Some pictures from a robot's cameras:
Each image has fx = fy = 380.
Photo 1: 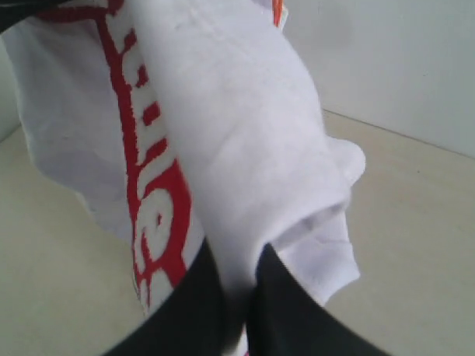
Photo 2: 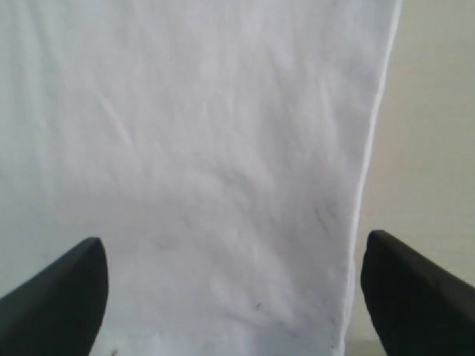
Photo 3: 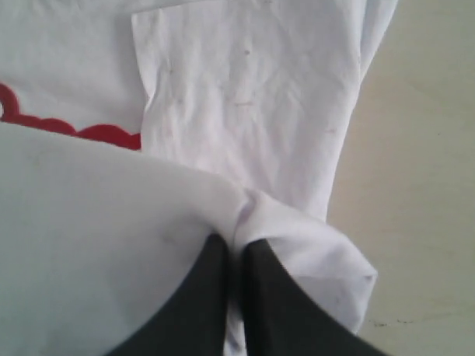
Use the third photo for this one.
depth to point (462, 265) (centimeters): 25
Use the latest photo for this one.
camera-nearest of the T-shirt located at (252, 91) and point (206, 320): point (206, 320)
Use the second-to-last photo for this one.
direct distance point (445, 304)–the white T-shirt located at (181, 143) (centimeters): 10
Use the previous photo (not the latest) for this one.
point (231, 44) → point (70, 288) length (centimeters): 9
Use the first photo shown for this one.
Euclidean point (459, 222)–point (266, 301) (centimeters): 48
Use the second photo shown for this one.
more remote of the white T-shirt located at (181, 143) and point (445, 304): white T-shirt located at (181, 143)
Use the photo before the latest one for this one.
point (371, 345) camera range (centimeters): 20
